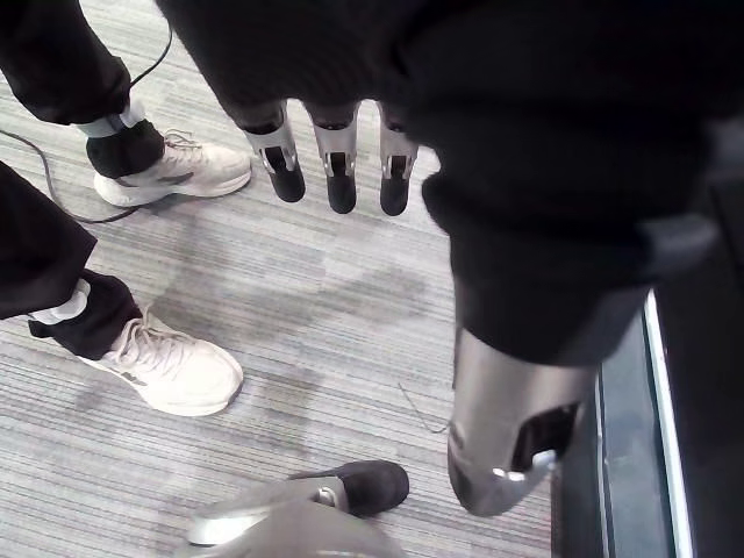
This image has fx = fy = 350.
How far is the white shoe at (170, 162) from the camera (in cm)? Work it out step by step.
Actual size ≈ 10.6 cm
Edge pixels: (167, 133), (174, 192)
Size in the image = √((174 - 167)² + (192 - 133)²) = 59 px
Distance = focal length · actual size / size in the image = 350 · 10.6 / 59 = 62.9 cm
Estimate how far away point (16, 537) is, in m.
0.42
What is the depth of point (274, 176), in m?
0.16
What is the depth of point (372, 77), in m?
0.07
